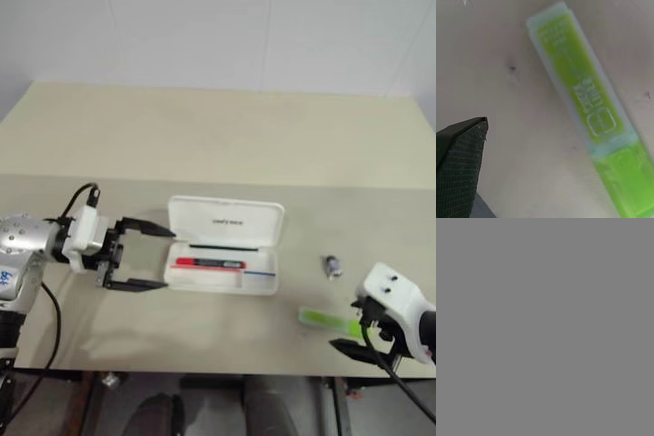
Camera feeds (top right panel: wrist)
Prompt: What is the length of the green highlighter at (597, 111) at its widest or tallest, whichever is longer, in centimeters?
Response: 11.6 centimeters end to end.

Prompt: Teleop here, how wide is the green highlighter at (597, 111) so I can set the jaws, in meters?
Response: Somewhere near 0.023 meters.

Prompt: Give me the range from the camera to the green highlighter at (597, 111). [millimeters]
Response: Approximately 135 millimeters.

